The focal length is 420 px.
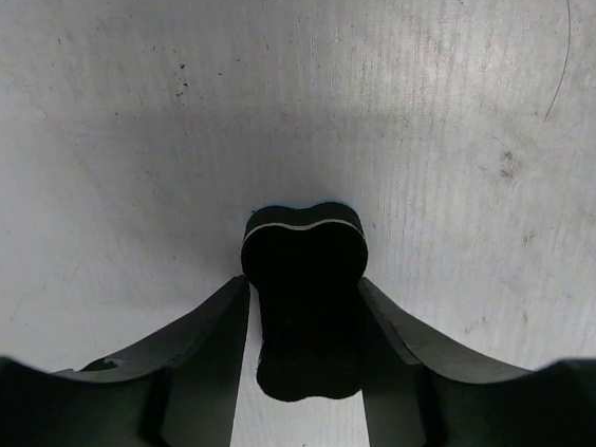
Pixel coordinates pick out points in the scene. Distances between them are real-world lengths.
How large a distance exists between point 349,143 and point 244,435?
141mm

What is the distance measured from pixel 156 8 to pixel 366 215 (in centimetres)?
8.8

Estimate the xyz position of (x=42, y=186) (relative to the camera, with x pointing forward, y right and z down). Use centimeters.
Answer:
(13.9, -8.5, -1.2)

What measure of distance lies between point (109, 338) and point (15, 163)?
74 millimetres

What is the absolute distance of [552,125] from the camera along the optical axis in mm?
128

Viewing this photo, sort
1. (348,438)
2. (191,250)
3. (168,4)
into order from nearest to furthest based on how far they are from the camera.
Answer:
(168,4) → (191,250) → (348,438)

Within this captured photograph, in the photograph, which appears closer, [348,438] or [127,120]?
[127,120]

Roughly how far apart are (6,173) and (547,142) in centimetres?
17.6

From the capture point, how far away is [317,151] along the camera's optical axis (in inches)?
5.19

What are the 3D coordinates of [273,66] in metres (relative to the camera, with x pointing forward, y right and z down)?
(0.122, -0.007, -0.046)

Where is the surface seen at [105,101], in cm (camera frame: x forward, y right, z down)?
(12.7, -5.8, -3.7)

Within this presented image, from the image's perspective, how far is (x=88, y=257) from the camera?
0.149 m

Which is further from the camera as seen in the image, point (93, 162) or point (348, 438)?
point (348, 438)

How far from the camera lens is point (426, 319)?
159mm

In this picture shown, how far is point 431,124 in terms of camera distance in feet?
0.422

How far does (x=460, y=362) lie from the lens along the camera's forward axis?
0.238 ft

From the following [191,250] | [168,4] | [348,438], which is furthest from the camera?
[348,438]

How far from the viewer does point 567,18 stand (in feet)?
0.385

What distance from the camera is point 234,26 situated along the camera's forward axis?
0.387ft

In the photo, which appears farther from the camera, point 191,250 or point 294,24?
point 191,250

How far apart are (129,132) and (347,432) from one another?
154 millimetres

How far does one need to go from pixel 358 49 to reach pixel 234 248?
0.076 m

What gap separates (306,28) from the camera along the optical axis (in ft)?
0.386
